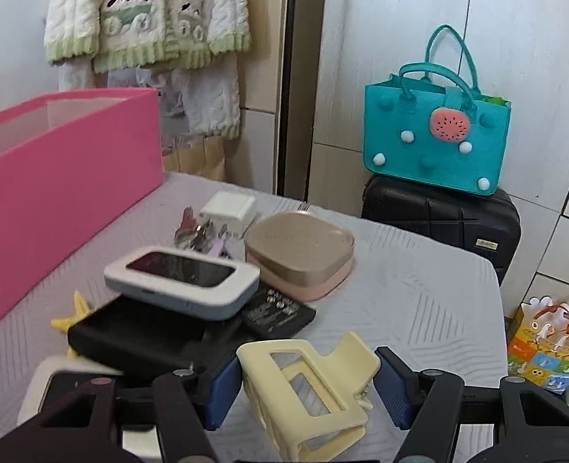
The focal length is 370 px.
What depth would a depth sensor at the camera report for the black case at (x=135, y=336) (millimeters)? Tell me briefly.
Answer:
The camera is 185 millimeters from the black case at (x=135, y=336).
how far away is the black battery at (x=281, y=313) from the black suitcase at (x=442, y=221)
Use millimeters. Tell me briefly.
Answer:
Roughly 591 millimeters.
Between the teal bag at (x=435, y=135) and the pink box at (x=34, y=206), what's closest to the camera? Tell me briefly.
Answer:
The pink box sits closer.
Answer this for the image: the point at (x=529, y=262) closer to the camera than the black suitcase at (x=442, y=221)?
Answer:
no
Which one is farther, camera-wise: the black battery at (x=281, y=313) or the tan compact at (x=299, y=245)? Tell me briefly.
Answer:
I'd go with the tan compact.
Which one is farther, camera-wise: the white charger at (x=228, y=210) or the point at (x=58, y=100)? Tell me briefly.
Answer:
the point at (x=58, y=100)
is the point at (x=42, y=326) closer than 100 millimeters to the camera
Answer:
no
